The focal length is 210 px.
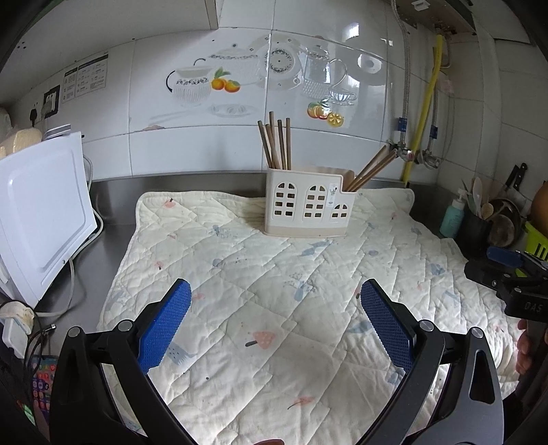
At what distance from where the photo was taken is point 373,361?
7.54 inches

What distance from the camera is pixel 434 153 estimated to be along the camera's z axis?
56.5cm

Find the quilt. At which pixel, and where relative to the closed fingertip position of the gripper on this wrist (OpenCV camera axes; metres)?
[274,308], offset (-0.002, 0.084, 0.139)

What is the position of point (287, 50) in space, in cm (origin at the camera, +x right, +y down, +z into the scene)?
(2.6, -39.6, 36.9)

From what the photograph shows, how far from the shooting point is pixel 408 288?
307 millimetres

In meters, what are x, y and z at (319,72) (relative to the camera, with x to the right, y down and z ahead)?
(0.103, -0.356, 0.407)

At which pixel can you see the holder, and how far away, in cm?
(308, 209), 42.6 cm

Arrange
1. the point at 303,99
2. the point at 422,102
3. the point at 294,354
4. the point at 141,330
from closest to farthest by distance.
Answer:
the point at 141,330 < the point at 294,354 < the point at 303,99 < the point at 422,102

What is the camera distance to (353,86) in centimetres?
43.3

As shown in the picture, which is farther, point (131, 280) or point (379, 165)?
point (379, 165)

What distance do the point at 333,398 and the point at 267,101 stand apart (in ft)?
1.748

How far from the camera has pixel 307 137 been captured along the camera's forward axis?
0.481 m

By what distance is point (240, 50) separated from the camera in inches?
13.86

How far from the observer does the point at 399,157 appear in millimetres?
550

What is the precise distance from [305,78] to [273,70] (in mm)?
78

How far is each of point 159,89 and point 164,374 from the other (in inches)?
20.55

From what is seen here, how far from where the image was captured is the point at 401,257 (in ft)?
1.299

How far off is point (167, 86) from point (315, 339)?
0.548 metres

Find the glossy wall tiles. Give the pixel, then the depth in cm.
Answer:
(360, 65), 40.7 cm

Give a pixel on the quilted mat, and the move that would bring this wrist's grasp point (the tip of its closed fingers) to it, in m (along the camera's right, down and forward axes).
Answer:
[274,274], offset (-0.002, 0.051, 0.205)

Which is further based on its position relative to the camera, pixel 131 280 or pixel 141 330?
pixel 131 280
